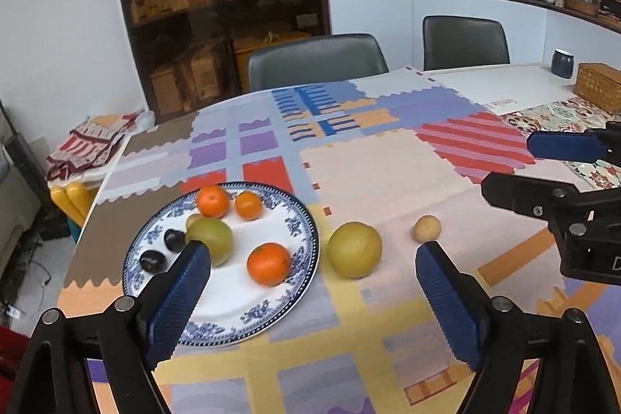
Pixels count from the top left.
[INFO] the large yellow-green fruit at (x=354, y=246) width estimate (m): 0.047
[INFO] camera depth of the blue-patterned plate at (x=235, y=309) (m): 0.231
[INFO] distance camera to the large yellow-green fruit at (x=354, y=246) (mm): 234
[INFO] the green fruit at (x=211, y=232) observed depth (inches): 10.2
